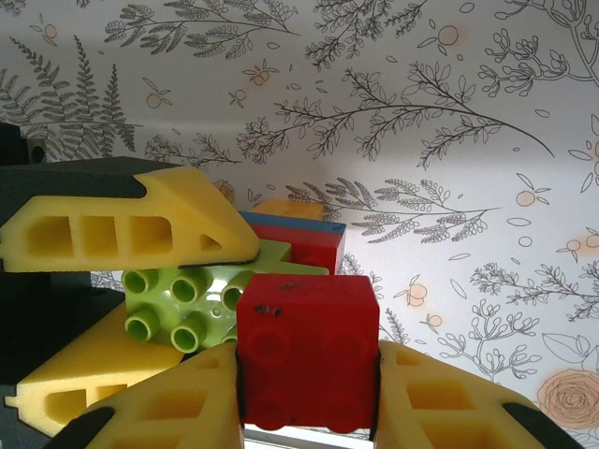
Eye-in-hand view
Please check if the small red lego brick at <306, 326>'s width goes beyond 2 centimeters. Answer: Yes
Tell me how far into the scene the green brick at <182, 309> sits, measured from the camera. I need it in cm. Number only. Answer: 11
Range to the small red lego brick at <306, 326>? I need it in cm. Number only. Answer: 8
